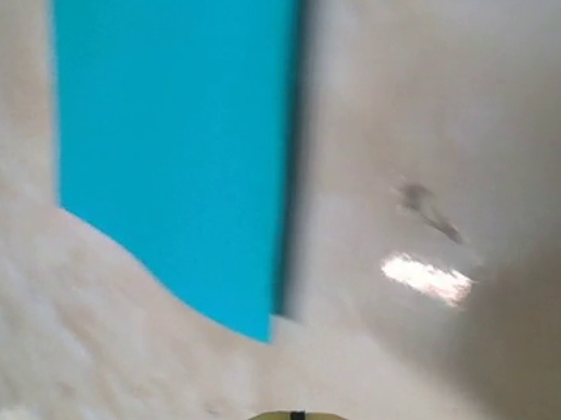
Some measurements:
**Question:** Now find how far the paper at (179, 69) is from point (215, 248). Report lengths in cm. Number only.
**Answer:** 4.1

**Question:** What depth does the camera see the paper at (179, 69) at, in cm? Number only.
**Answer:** 13.5

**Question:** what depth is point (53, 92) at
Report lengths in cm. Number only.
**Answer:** 17.8

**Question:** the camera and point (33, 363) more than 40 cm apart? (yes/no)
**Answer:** no

